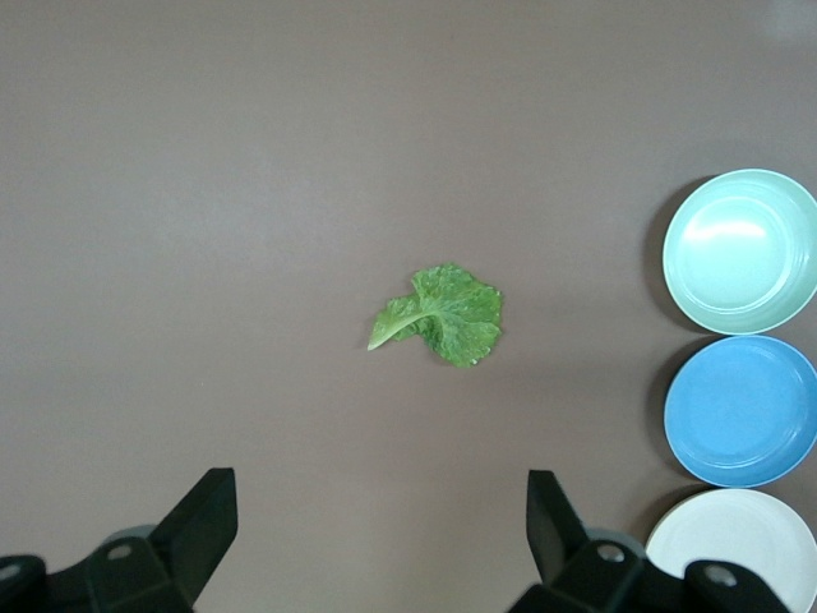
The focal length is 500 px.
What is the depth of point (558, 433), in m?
0.644
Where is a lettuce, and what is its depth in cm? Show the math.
Position in the image: (452, 309)
Edges: (388, 301), (500, 323)
Apparent size = sqrt((500 - 388)^2 + (323 - 301)^2) = 114 px
True size ≈ 14.1 cm
Depth = focal length * true size / apparent size = 500 * 14.1 / 114 = 61.8 cm
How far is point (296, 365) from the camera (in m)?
0.636
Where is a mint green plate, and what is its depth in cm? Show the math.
Position in the image: (742, 236)
Edges: (739, 170), (739, 333)
Apparent size = 333 - 170 = 163 px
True size ≈ 19.7 cm
Depth = focal length * true size / apparent size = 500 * 19.7 / 163 = 60.4 cm
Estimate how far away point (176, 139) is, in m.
0.603
